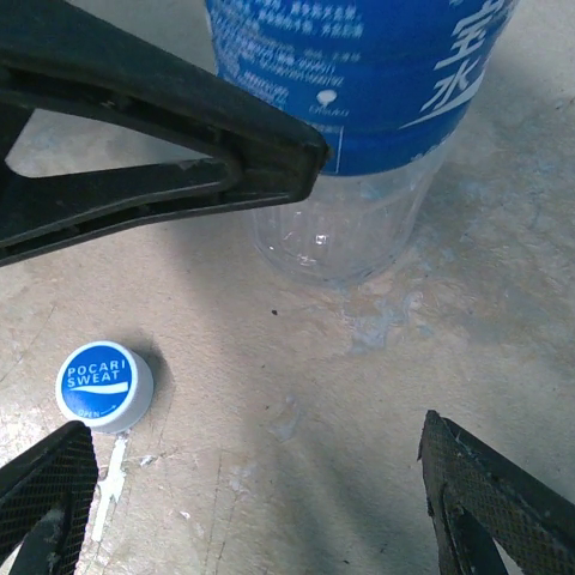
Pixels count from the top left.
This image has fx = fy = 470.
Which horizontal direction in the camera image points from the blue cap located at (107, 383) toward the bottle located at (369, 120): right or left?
right
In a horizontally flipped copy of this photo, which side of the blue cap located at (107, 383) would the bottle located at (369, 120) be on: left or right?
left
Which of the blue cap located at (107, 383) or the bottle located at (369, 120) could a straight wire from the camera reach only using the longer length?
the blue cap
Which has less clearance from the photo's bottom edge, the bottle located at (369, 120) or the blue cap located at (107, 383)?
the blue cap
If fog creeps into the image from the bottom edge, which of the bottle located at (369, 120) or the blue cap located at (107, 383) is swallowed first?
the blue cap
